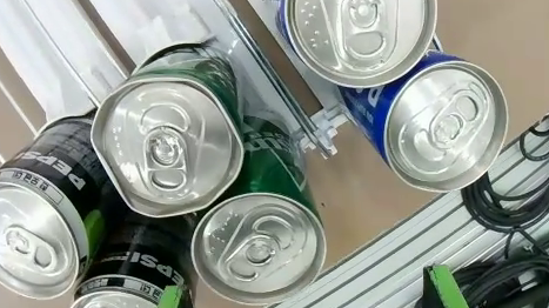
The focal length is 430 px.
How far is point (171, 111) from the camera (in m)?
0.135
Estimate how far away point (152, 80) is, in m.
0.129
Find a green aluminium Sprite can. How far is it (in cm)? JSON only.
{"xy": [260, 243], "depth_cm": 15.6}
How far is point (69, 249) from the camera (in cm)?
14.1
